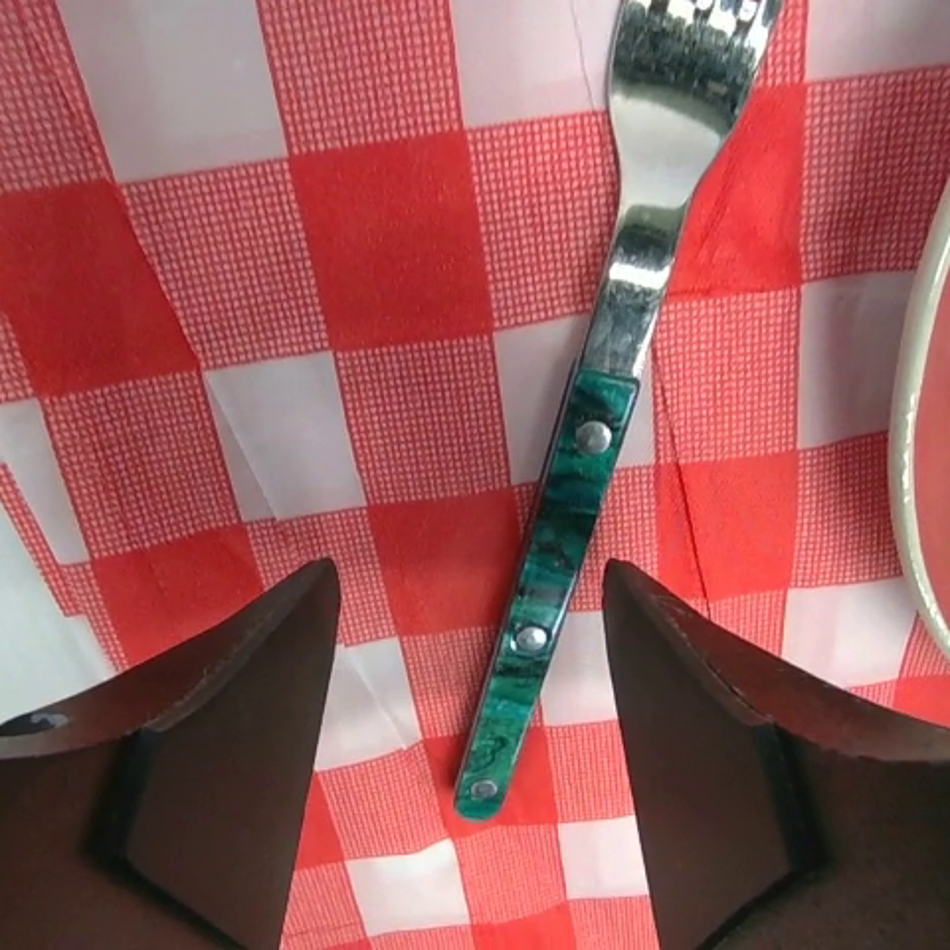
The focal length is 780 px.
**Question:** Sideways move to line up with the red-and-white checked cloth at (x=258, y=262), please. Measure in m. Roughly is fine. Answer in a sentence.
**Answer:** The horizontal offset in the image from the tool tip to the red-and-white checked cloth at (x=258, y=262) is 0.04m to the left.

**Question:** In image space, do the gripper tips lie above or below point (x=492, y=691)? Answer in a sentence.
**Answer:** The gripper tips appear above point (x=492, y=691) in the 2D image.

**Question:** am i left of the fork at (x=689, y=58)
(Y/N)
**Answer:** Y

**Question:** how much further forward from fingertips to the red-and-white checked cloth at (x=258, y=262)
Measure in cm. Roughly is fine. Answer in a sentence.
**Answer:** For the fingertips to be even with the red-and-white checked cloth at (x=258, y=262), the arm must advance 3cm.

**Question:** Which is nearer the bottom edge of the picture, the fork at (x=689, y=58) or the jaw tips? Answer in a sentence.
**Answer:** The jaw tips are closer to the bottom edge than the fork at (x=689, y=58).

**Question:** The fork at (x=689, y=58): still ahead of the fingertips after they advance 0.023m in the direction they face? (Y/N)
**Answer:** Y

